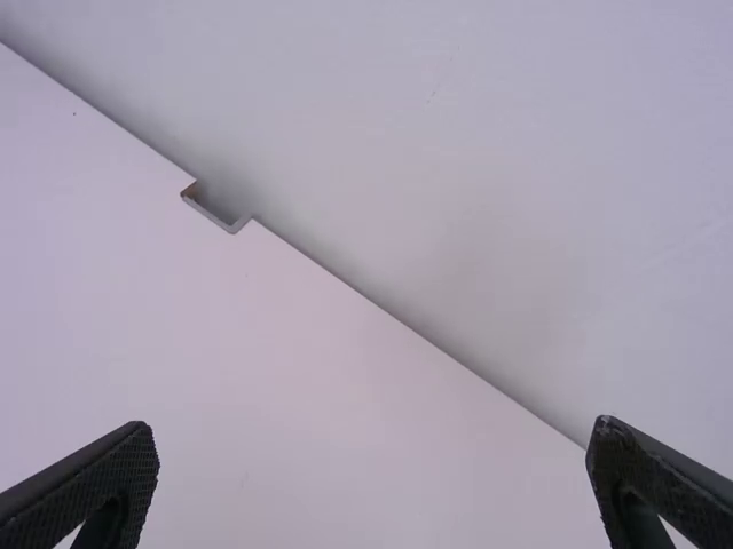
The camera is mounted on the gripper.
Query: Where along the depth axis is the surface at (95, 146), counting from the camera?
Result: 41.5 cm.
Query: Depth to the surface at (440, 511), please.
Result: 36.6 cm.
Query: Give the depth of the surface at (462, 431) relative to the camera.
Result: 42.0 cm.
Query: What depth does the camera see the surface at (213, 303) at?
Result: 38.1 cm.
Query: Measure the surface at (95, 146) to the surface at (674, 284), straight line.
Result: 50.9 cm.
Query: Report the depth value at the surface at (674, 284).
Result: 33.8 cm.
